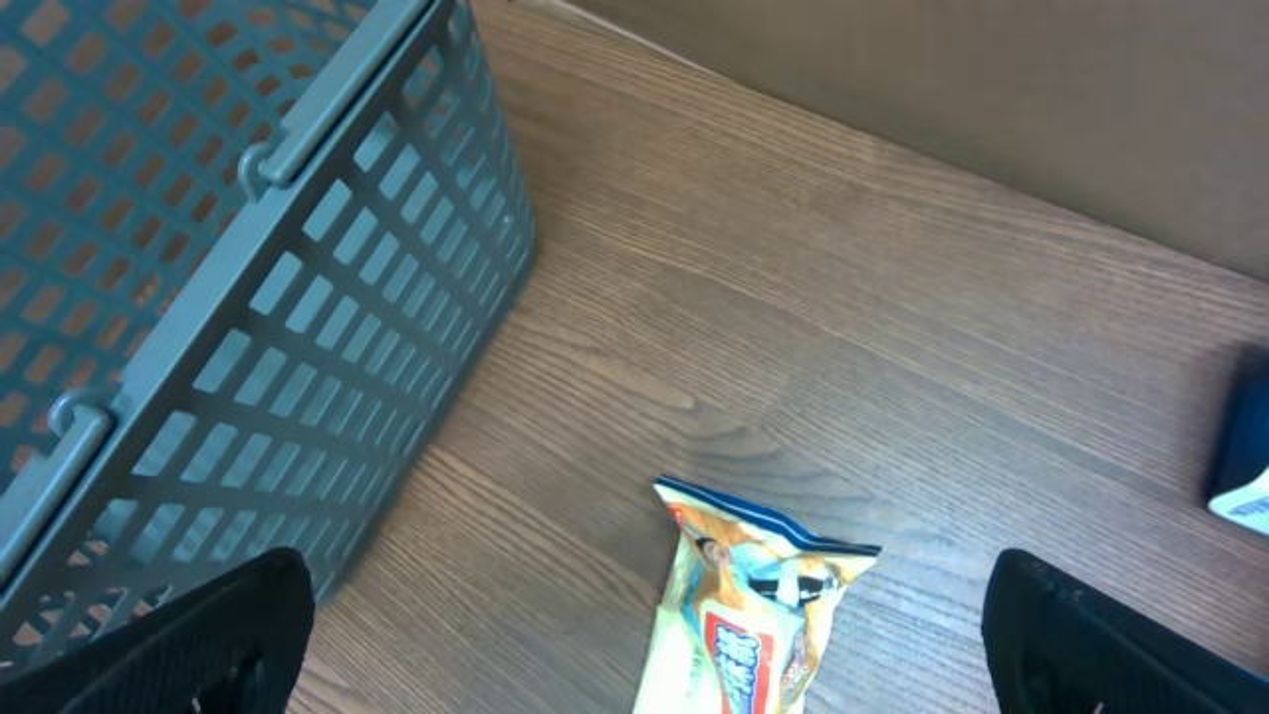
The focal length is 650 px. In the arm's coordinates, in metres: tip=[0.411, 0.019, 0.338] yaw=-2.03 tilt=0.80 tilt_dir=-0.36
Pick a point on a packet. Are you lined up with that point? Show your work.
Packet: at (760, 574)
Going straight down, the gripper lands at: (688, 586)
Error right in the picture ≈ 0.041 m
Error up in the picture ≈ 0.007 m
Picture right, in the arm's axes = (cos(yaw), sin(yaw)) = (cos(-2.03), sin(-2.03)) = (-0.443, -0.896)
Picture up, in the arm's axes = (-sin(yaw), cos(yaw)) = (0.896, -0.443)
Move = error right * picture right + error up * picture up = 0.041 * (-0.443, -0.896) + 0.007 * (0.896, -0.443) = (-0.012, -0.040) m
Target = tip + move = (0.411, 0.019) + (-0.012, -0.040) = (0.399, -0.021) m
Length of the move = sqrt((-0.012)^2 + (-0.040)^2) = 0.042 m
Lined up (within 0.02 m)? 0.042 >= 0.02, so no
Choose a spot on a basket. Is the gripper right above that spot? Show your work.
Basket: at (266, 215)
Going straight down, the gripper lands at: (688, 586)
Error right in the picture ≈ -0.135 m
Error up in the picture ≈ 0.120 m
Picture right, in the arm's axes = (cos(yaw), sin(yaw)) = (cos(-2.03), sin(-2.03)) = (-0.443, -0.896)
Picture up, in the arm's axes = (-sin(yaw), cos(yaw)) = (0.896, -0.443)
Move = error right * picture right + error up * picture up = -0.135 * (-0.443, -0.896) + 0.120 * (0.896, -0.443) = (0.167, 0.068) m
Target = tip + move = (0.411, 0.019) + (0.167, 0.068) = (0.578, 0.087) m
Length of the move = sqrt(0.167^2 + 0.068^2) = 0.180 m
Lined up (within 0.02 m)? 0.180 >= 0.02, so no
